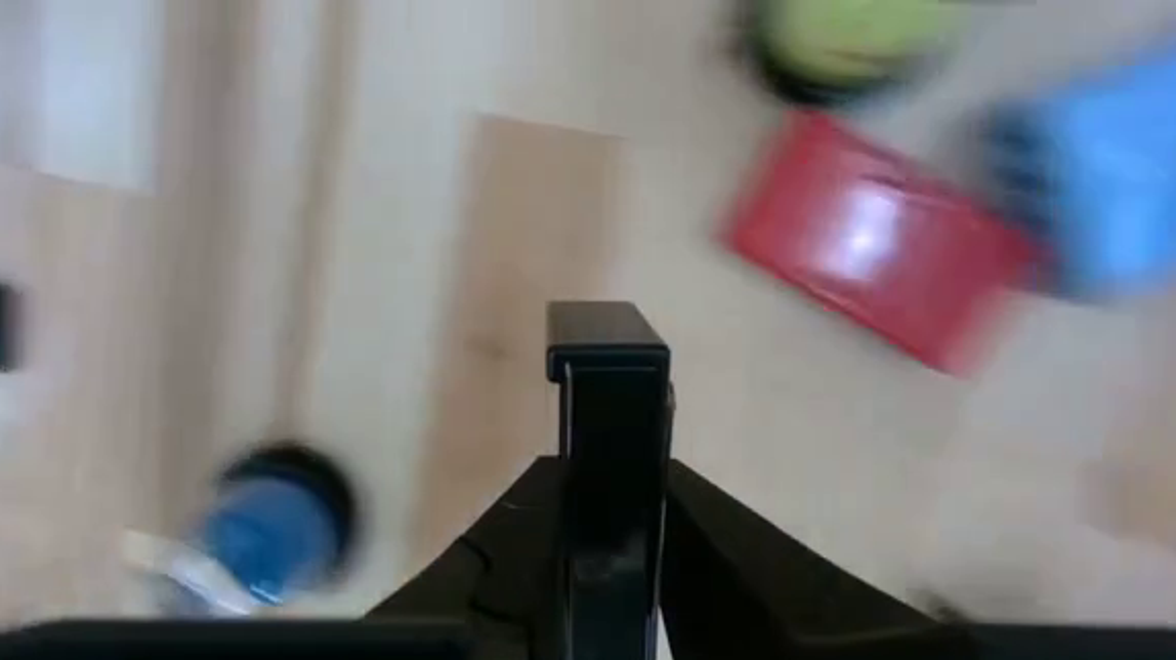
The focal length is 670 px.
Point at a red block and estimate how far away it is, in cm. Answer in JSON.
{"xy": [861, 228], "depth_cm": 14.7}
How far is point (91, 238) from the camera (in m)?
0.183
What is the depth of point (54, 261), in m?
0.186
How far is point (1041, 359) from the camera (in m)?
0.163
